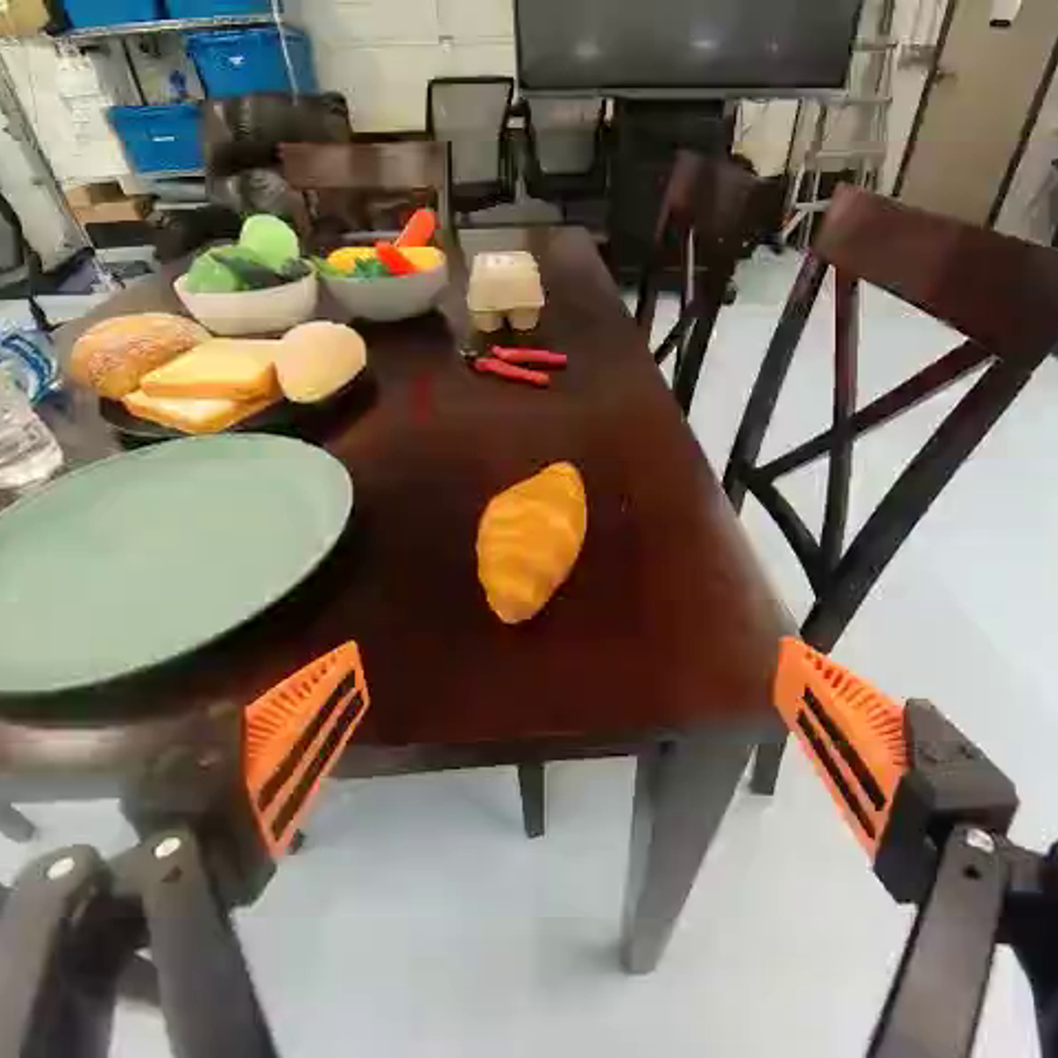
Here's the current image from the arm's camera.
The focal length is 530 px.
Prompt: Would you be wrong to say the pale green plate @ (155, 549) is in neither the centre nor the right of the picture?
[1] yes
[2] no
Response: 2

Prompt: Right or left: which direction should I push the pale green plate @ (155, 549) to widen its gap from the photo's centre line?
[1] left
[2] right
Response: 1

